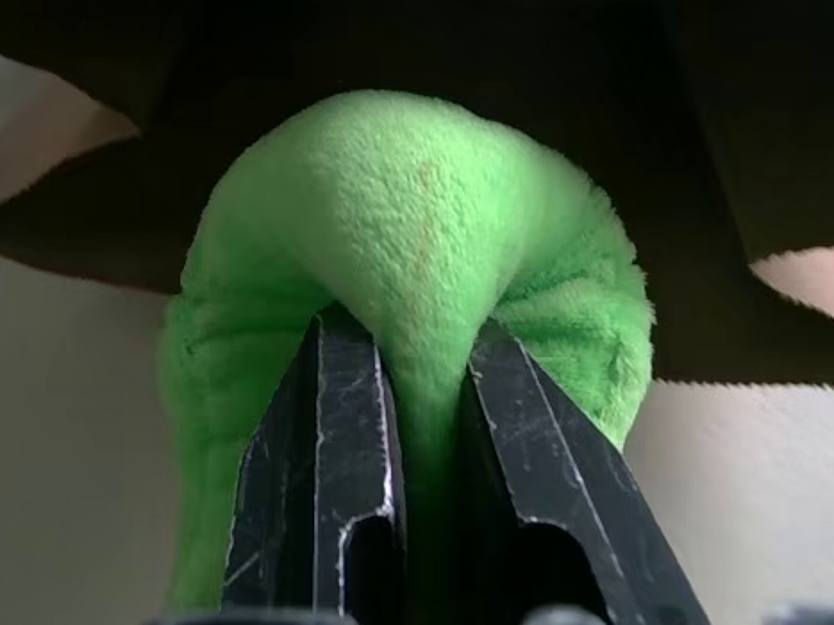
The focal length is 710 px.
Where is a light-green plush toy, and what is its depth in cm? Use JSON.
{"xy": [413, 211], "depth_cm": 7.7}
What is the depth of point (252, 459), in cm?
6.7
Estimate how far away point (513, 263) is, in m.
0.09
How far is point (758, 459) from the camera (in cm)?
14.1
